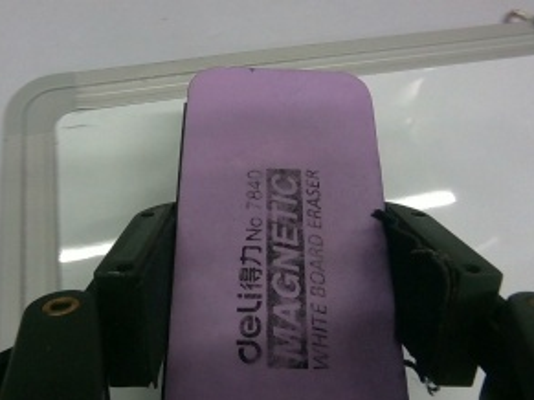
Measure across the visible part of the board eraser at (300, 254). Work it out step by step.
Physical span ≈ 4.4 cm
Edges: (177, 254), (386, 254)
Span in pixels = 386 − 177 = 209 px
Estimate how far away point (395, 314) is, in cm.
8.0
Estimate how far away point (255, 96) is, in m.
0.096
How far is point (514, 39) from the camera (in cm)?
16.6
